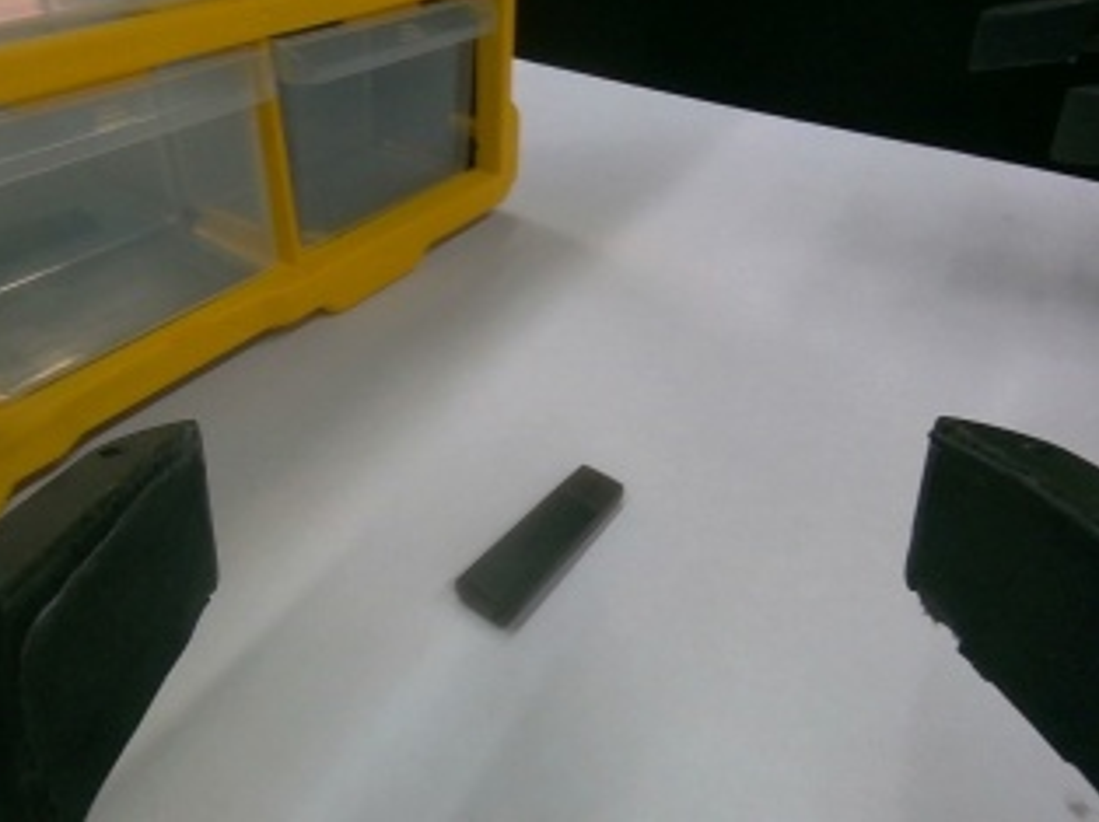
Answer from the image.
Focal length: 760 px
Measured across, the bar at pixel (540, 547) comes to 0.02 m.
